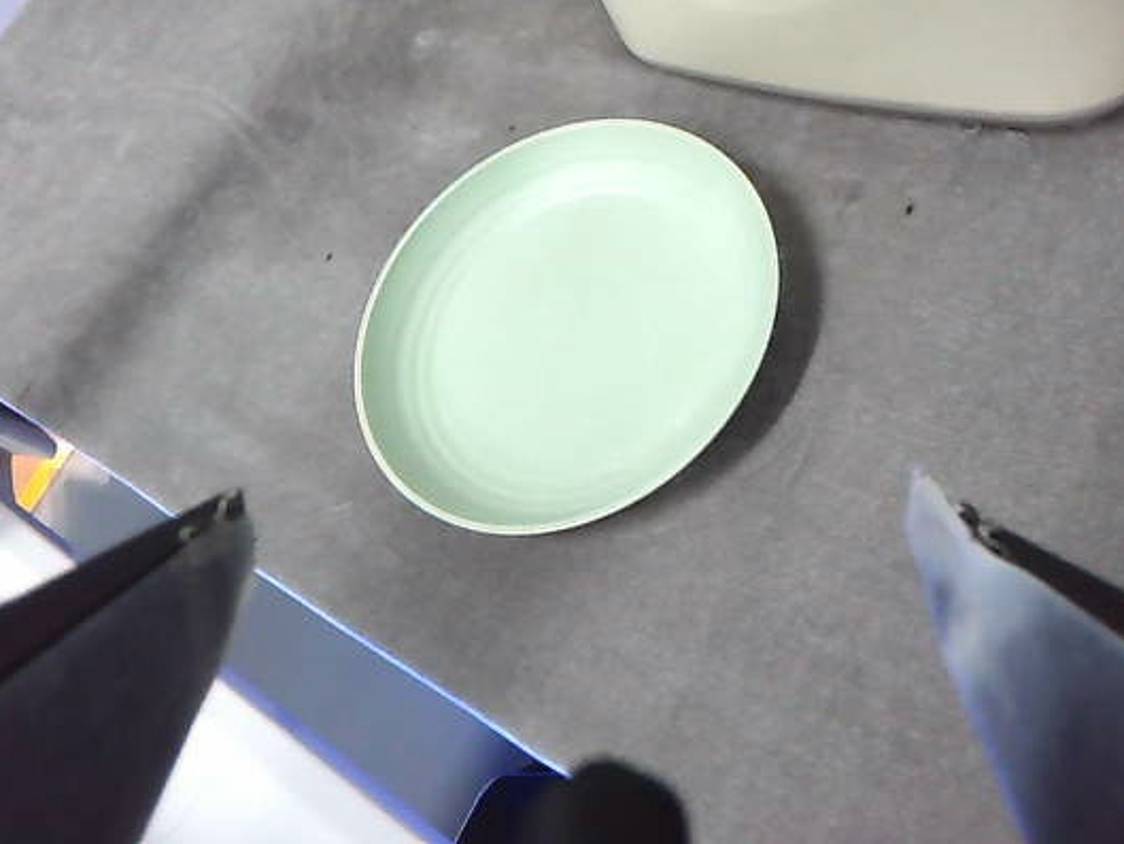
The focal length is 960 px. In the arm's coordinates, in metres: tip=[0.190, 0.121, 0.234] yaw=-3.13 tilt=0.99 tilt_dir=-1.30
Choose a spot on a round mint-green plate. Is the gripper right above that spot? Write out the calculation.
Round mint-green plate: pixel (566, 324)
Where the gripper would land: (833, 765)
Gap right in the image: about -0.091 m
Gap up in the image: about 0.182 m
Image right, in the arm's axes = (cos(yaw), sin(yaw)) = (cos(-3.13), sin(-3.13)) = (-1.000, -0.012)
Image up, in the arm's axes = (-sin(yaw), cos(yaw)) = (0.012, -1.000)
Move = gap right * image right + gap up * image up = -0.091 * (-1.000, -0.012) + 0.182 * (0.012, -1.000) = (0.093, -0.181) m
Goal = tip + move = (0.190, 0.121) + (0.093, -0.181) = (0.283, -0.060) m
Length of the move = sqrt(0.093^2 + (-0.181)^2) = 0.203 m
Lined up (within 0.02 m)? 0.203 >= 0.02, so no
